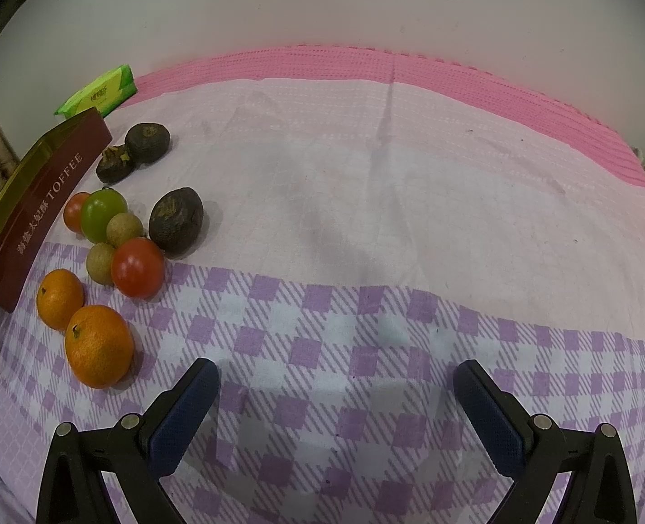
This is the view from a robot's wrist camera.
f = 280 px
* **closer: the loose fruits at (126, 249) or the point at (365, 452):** the point at (365, 452)
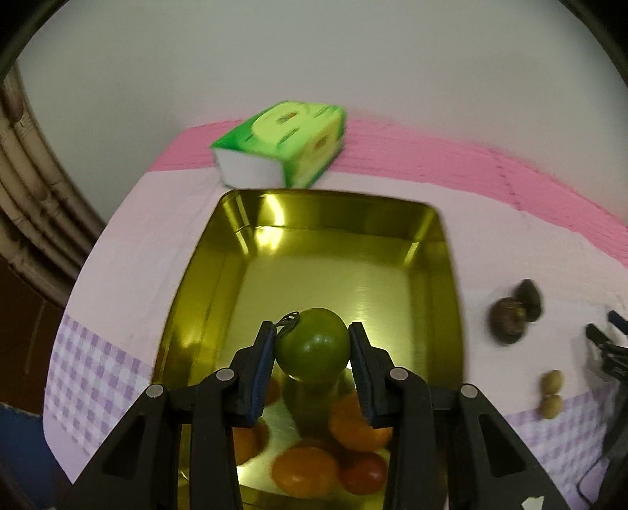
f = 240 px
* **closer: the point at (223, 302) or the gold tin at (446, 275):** the gold tin at (446, 275)
